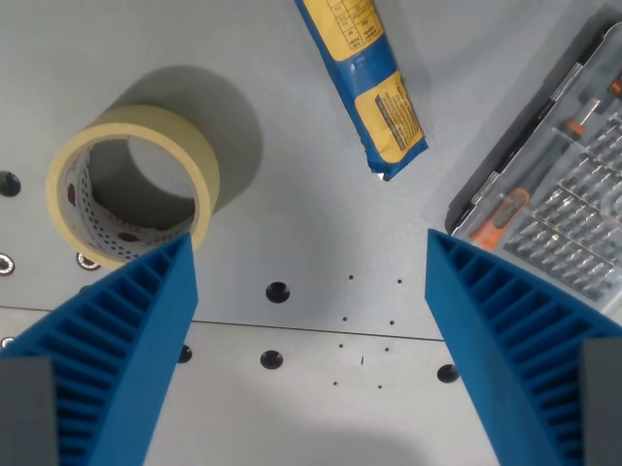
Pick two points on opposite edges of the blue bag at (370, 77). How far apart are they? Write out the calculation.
Physical span ≈ 3.7 cm
Edges: (338, 92), (397, 65)
Apparent span = √((397 − 338)² + (92 − 65)²) = 65 px
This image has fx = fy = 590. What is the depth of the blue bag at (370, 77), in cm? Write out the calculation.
Distance = focal length × physical span ÷ apparent span = 590 × 3.7 ÷ 65 = 33.6 cm
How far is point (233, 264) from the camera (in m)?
0.419
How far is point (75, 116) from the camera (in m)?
0.371
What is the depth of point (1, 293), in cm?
42.4
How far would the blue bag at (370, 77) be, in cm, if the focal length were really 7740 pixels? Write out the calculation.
Distance = focal length × physical span ÷ apparent span = 7740 × 3.7 ÷ 65 = 440.6 cm
